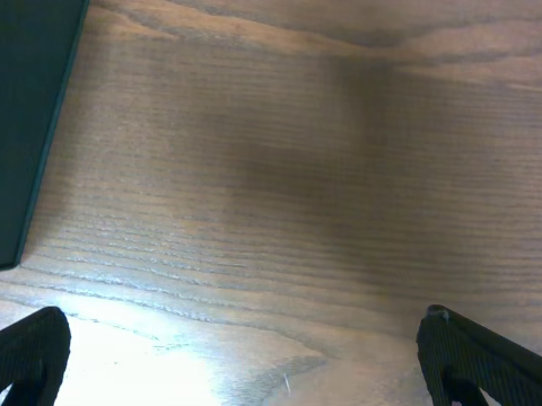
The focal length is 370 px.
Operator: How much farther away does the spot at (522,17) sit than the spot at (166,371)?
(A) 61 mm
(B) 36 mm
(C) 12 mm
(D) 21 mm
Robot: (A) 61 mm
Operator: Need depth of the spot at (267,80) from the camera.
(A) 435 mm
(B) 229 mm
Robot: (B) 229 mm
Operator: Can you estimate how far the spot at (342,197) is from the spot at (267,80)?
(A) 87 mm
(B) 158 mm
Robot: (A) 87 mm
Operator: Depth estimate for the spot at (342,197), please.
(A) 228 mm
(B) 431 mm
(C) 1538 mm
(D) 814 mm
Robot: (A) 228 mm
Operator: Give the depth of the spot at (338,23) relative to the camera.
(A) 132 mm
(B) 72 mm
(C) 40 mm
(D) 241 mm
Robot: (D) 241 mm
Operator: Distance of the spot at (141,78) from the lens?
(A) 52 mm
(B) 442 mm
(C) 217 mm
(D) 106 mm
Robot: (C) 217 mm
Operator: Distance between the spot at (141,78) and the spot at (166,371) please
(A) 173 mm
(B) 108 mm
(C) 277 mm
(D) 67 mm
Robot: (A) 173 mm
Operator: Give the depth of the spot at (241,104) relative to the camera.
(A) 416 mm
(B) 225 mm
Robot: (B) 225 mm
